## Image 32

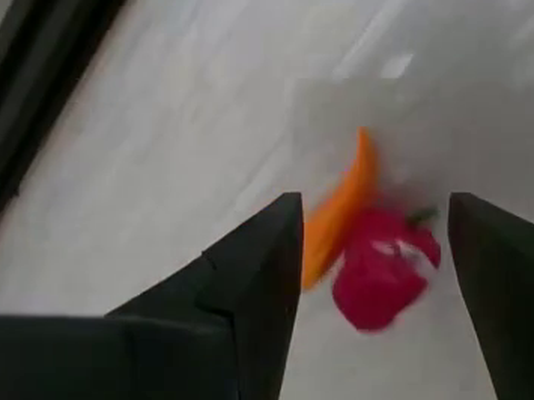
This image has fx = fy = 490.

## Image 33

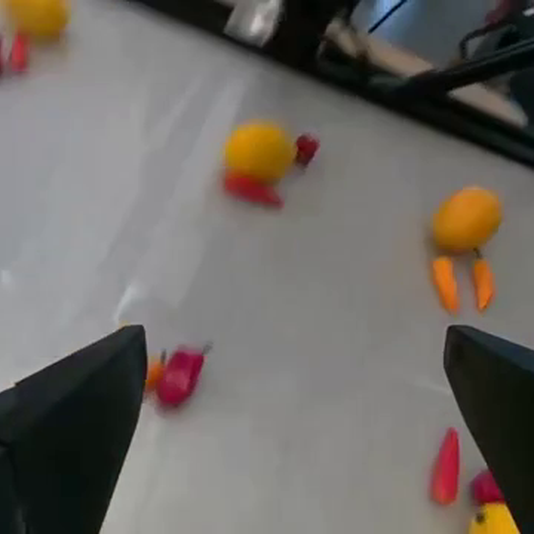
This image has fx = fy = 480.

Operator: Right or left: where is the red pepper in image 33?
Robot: right
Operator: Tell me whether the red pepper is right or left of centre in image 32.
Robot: right
